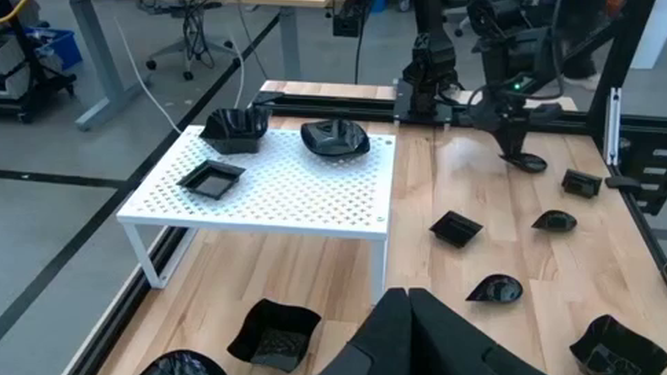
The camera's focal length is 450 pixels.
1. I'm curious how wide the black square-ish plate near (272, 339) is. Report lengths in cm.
About 8.3 cm
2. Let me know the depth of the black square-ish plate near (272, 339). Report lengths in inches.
About 20.9 in
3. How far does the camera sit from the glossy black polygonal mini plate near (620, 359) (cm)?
About 50.6 cm
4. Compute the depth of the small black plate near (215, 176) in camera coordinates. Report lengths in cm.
About 55.5 cm
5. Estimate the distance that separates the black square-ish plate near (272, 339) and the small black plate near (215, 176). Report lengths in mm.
About 214 mm
